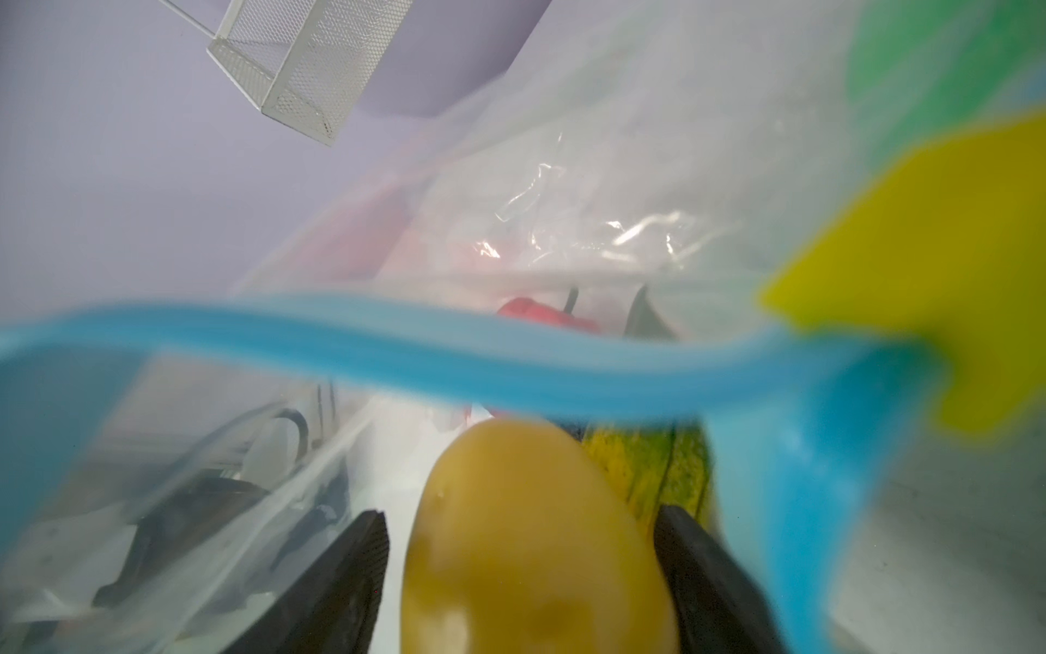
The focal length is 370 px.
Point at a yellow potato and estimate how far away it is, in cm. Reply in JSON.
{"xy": [531, 570], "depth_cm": 7.4}
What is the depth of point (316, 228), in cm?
48.7
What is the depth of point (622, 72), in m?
0.301
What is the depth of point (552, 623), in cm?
7.0
